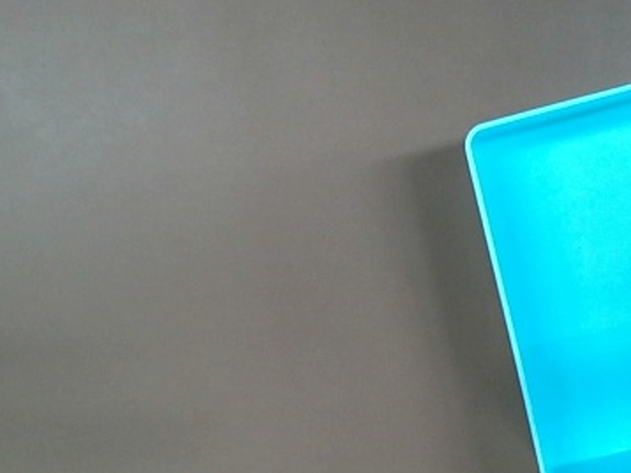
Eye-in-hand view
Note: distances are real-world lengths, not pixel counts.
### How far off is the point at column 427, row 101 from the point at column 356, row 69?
around 6.4 cm

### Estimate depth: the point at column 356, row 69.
around 57.2 cm

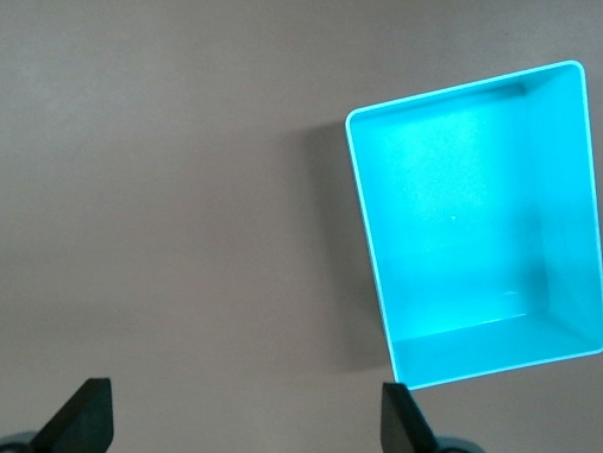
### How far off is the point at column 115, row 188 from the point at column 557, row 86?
around 53.0 cm

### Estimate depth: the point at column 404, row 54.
around 55.4 cm

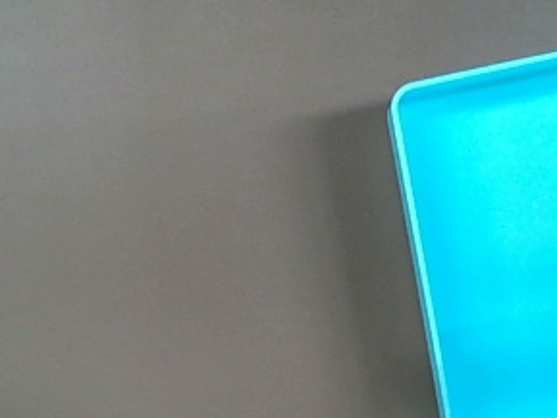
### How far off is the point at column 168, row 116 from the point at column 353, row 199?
around 15.4 cm

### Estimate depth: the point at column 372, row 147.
around 57.2 cm

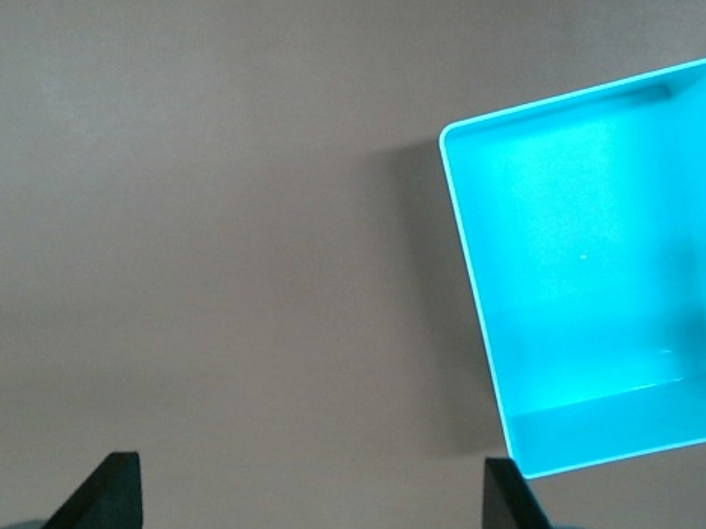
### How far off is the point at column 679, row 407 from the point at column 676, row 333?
around 7.6 cm

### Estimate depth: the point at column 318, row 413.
around 62.6 cm

